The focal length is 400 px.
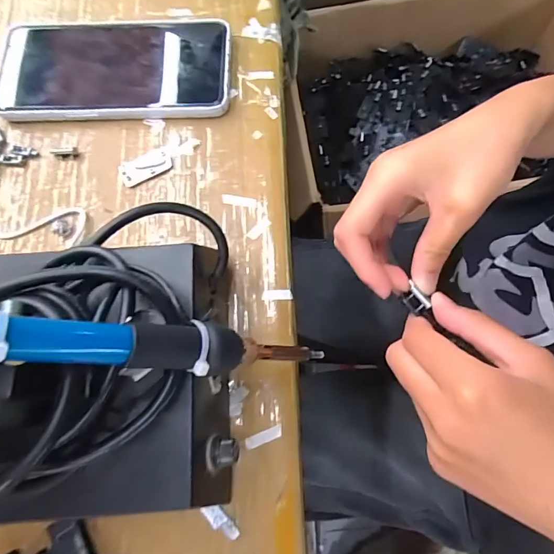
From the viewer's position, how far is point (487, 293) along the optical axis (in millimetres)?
338

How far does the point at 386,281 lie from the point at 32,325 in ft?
0.53

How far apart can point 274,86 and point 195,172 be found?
0.293 feet

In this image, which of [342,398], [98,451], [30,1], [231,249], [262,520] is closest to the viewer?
[98,451]

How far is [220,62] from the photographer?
283 millimetres

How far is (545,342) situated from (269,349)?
0.23 m

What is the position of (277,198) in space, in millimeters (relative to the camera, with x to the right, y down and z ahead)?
(0, -53, 267)

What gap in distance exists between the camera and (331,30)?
0.82 metres

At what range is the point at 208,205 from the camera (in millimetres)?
266

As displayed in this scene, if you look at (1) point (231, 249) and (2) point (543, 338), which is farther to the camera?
(2) point (543, 338)

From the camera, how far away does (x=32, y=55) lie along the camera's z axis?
0.29 meters

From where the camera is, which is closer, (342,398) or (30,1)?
(30,1)

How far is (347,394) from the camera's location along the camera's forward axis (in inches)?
16.56

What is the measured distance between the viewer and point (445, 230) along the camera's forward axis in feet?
0.67

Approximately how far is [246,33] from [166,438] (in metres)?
0.28

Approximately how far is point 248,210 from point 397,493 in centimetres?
30.4

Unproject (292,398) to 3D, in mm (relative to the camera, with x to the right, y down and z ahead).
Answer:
(9, 71, 238)

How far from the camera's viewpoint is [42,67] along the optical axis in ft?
0.95

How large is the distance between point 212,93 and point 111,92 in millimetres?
72

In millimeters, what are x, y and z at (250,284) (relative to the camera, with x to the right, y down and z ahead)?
(-16, 5, 254)

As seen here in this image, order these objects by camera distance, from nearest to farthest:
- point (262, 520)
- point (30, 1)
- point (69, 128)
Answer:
point (262, 520) → point (69, 128) → point (30, 1)

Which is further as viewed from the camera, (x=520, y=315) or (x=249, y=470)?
(x=520, y=315)

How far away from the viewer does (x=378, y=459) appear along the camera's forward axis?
0.38 meters
